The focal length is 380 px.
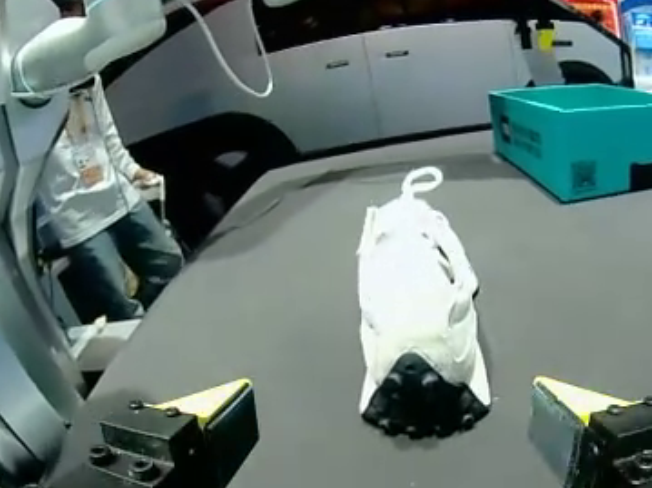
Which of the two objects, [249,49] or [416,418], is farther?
[249,49]

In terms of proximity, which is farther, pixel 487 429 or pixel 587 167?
pixel 587 167

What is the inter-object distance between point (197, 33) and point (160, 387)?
110.56 inches

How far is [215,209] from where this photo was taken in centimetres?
280.9

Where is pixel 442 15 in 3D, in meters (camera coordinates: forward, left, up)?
(2.271, -0.745, 1.614)

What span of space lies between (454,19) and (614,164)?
2385 mm

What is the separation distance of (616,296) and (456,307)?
20.9 centimetres

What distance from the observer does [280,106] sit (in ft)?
8.56

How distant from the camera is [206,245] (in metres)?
0.70

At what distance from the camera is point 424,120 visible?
2.58 meters

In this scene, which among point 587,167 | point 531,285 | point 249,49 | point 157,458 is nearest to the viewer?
point 157,458

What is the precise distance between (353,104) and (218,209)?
1242 mm

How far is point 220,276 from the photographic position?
21.91 inches

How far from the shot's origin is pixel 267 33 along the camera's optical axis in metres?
2.46

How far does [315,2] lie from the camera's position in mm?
2335

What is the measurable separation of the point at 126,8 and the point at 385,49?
7.534 feet

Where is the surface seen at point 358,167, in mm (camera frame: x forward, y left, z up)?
(944, -78, 189)

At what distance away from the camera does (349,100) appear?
2565 millimetres

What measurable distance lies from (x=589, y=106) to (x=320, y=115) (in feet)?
6.91

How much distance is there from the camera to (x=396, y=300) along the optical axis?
0.22 metres

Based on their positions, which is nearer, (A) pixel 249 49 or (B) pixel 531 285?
(B) pixel 531 285

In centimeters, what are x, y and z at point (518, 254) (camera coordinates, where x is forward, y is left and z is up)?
(40.3, -21.9, -1.2)

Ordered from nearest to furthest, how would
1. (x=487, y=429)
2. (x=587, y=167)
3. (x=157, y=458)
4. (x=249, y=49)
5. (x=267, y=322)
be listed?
1. (x=157, y=458)
2. (x=487, y=429)
3. (x=267, y=322)
4. (x=587, y=167)
5. (x=249, y=49)
